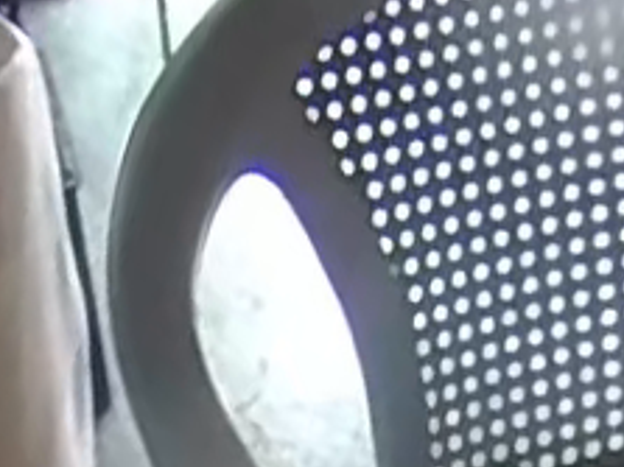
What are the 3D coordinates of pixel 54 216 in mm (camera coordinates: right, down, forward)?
(-194, -13, 1216)

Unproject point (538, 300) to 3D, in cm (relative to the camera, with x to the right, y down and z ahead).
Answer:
(13.7, 4.1, 98.0)

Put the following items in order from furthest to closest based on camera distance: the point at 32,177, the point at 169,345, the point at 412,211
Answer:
the point at 32,177 → the point at 412,211 → the point at 169,345

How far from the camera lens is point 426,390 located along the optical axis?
0.951 m

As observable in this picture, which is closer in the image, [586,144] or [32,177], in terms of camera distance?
[586,144]

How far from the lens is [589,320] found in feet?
3.250

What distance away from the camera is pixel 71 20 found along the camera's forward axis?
2.351m

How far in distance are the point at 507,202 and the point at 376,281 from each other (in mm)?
96

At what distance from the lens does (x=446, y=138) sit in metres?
0.909

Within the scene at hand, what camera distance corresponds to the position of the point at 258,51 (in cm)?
80.5

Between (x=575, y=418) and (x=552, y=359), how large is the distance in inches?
1.74

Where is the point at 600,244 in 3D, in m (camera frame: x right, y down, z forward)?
(0.174, 0.007, 0.982)

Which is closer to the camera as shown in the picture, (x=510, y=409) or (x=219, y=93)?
(x=219, y=93)

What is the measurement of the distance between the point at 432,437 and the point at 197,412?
9.79 inches

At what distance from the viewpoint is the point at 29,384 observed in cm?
124.2

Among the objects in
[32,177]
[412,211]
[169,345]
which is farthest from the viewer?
[32,177]

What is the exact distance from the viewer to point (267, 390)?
172.7 cm

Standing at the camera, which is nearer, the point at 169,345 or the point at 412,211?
the point at 169,345

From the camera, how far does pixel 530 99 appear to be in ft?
3.114

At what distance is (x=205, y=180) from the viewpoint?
2.696 ft

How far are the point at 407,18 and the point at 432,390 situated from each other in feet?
0.722

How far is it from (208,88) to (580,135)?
0.893 feet

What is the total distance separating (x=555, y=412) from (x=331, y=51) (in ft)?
0.962
